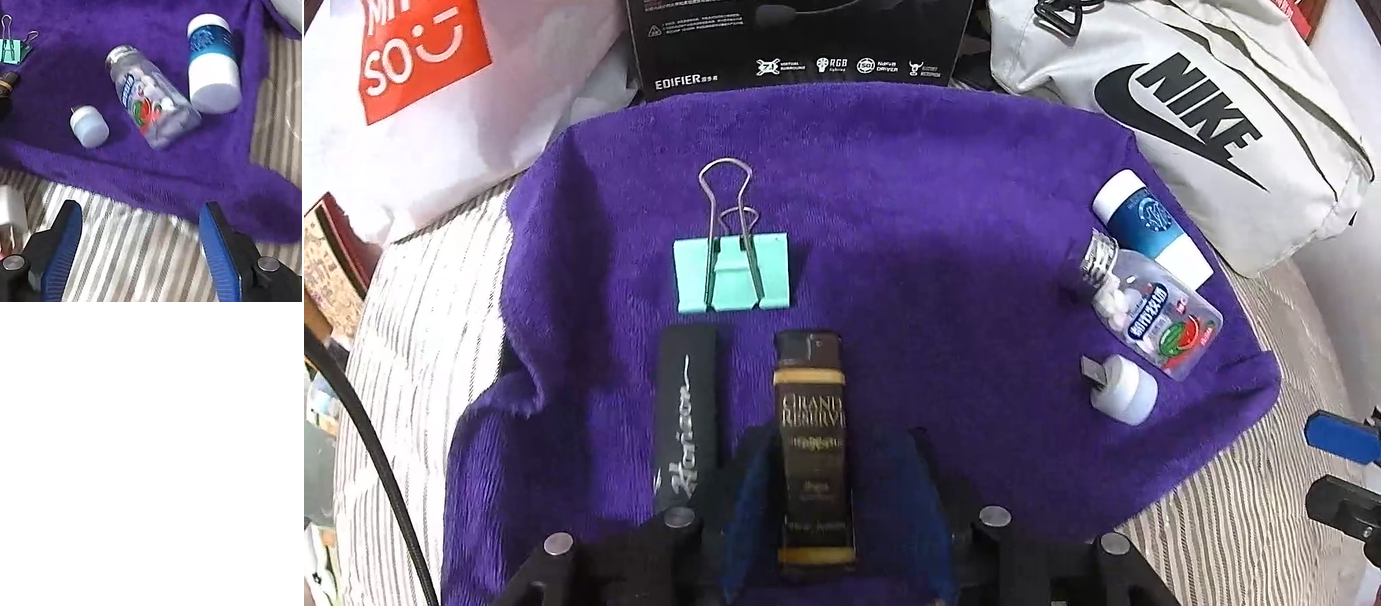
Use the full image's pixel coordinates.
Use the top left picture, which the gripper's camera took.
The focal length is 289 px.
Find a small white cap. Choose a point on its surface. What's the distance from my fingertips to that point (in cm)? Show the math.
Where the fingertips would meet: pixel (143, 213), depth ≈ 12.9 cm
Small white cap: pixel (90, 126), depth ≈ 19.8 cm
Forward = object depth − fingertip depth = 19.8 − 12.9 = 6.9 cm
Right of the fingertips ≈ -3.7 cm
Down from the fingertips ≈ -4.2 cm
Total distance = √(forward² + right² + down²) = √(6.9² + (-3.7)² + (-4.2)²) = 8.9 cm
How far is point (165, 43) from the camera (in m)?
0.25
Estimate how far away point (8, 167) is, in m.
0.22
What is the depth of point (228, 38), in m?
0.20
